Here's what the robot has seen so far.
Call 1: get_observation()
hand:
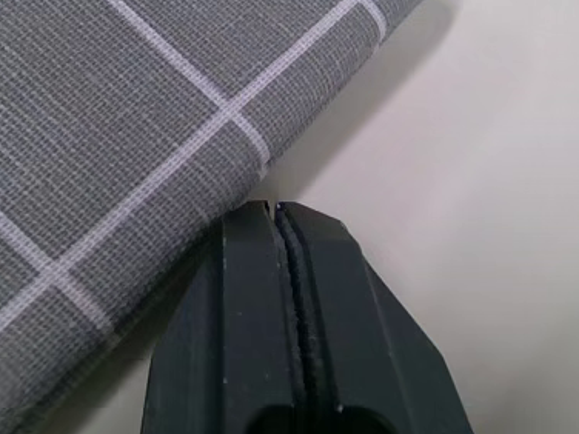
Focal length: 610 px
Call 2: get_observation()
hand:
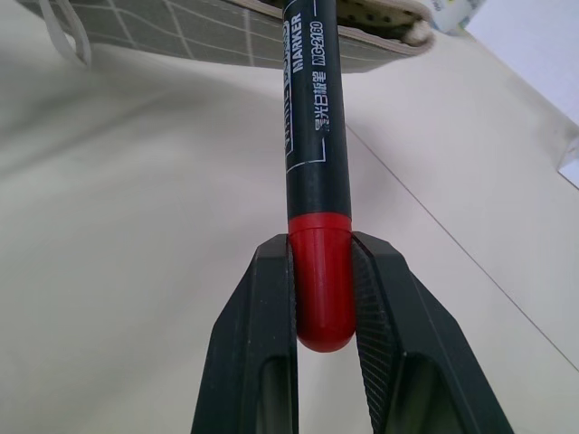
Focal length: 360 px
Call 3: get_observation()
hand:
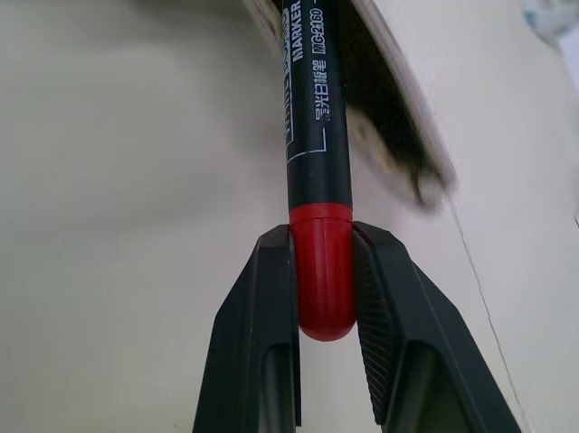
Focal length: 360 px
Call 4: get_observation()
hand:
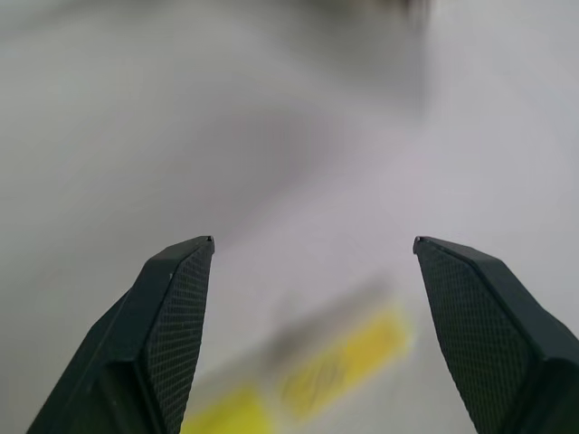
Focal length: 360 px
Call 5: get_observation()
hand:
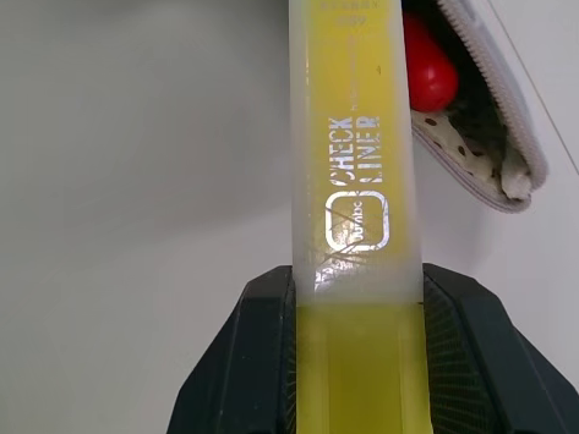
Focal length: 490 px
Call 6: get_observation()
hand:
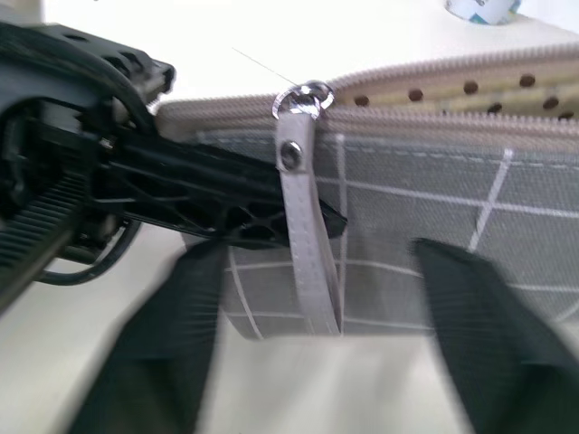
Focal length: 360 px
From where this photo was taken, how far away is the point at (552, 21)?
489 mm

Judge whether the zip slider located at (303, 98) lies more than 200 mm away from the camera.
no

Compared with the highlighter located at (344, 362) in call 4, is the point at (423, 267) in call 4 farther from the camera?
no

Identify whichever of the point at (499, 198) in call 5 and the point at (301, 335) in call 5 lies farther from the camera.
the point at (499, 198) in call 5

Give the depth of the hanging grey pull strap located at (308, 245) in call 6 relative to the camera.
98 mm

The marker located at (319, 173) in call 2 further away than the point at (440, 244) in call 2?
no

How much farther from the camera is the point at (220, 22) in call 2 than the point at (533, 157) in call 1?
31 mm

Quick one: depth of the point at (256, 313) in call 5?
75 mm

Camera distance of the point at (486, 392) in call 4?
67 mm

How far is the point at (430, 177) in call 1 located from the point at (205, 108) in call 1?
50 mm

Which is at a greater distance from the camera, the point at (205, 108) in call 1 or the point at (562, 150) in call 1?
the point at (562, 150) in call 1

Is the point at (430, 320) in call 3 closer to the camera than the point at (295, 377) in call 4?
yes

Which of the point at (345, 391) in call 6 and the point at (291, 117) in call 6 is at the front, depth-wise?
the point at (291, 117) in call 6

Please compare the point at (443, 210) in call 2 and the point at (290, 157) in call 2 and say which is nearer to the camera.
the point at (290, 157) in call 2

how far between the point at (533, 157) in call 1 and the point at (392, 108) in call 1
30 mm

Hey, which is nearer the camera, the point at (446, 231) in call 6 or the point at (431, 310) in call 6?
the point at (431, 310) in call 6

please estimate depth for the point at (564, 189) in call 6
104 mm

